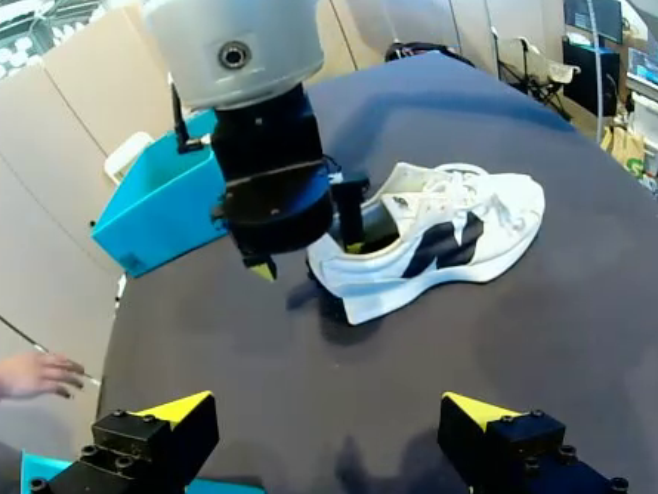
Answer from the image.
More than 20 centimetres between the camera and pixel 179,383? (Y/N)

Y

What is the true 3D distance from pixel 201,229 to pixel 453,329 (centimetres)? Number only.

43.0

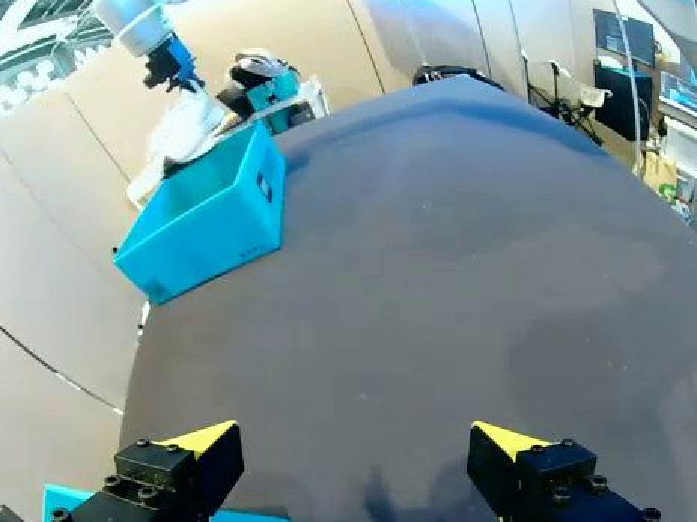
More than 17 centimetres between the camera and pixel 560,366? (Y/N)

Y

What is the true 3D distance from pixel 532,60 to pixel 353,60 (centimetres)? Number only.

126.0

